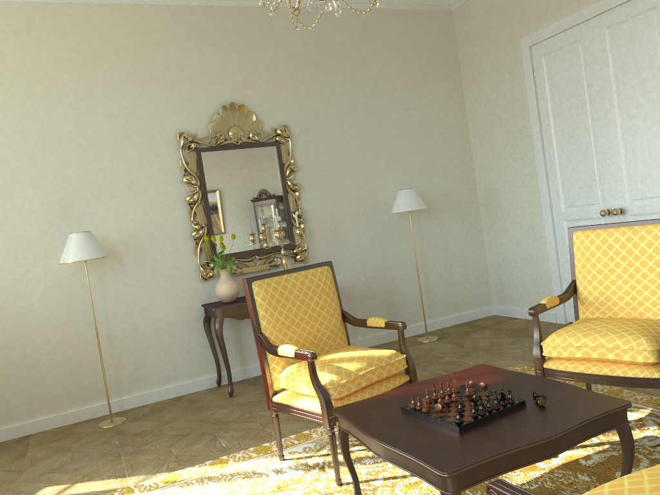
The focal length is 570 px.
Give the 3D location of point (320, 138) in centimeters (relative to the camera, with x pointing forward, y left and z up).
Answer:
(574, 10, 109)

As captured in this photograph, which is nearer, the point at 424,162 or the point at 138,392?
the point at 138,392

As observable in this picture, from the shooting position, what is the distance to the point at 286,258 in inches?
218

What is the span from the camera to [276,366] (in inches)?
130

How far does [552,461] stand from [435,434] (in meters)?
1.04

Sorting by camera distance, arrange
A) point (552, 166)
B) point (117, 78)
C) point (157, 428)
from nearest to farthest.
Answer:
point (157, 428) < point (117, 78) < point (552, 166)

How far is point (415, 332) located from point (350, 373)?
128 inches

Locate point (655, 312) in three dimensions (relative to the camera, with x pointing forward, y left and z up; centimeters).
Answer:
(314, -178, -36)

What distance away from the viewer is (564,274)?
5579 mm

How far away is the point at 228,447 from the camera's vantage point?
3681 millimetres

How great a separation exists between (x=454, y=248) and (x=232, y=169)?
2.64 meters

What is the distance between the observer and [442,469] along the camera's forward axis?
1853 mm

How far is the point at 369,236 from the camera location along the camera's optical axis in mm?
5954

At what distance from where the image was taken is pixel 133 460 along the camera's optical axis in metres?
3.70

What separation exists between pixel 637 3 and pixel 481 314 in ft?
11.2

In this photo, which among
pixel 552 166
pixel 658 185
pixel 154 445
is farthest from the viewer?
pixel 552 166

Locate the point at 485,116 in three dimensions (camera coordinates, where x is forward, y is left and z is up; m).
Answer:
(6.22, -1.69, 1.42)

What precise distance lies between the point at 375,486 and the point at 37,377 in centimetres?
319

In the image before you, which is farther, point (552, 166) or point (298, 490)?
point (552, 166)

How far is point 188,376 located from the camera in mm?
5163

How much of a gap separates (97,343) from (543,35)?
4.88 meters

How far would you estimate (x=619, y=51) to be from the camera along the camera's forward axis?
15.4ft

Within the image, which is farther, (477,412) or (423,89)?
(423,89)
